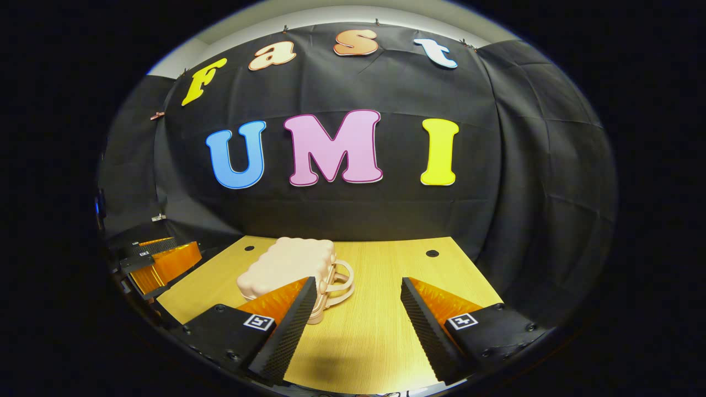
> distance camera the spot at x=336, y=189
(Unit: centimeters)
Around 70.0 cm
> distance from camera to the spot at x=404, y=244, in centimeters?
Around 78.3 cm
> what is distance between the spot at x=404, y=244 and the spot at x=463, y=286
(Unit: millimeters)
Around 380 mm
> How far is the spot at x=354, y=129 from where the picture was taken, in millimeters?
Around 599 mm
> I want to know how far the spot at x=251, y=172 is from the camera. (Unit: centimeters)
Around 65.5 cm
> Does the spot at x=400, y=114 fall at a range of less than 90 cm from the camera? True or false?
True
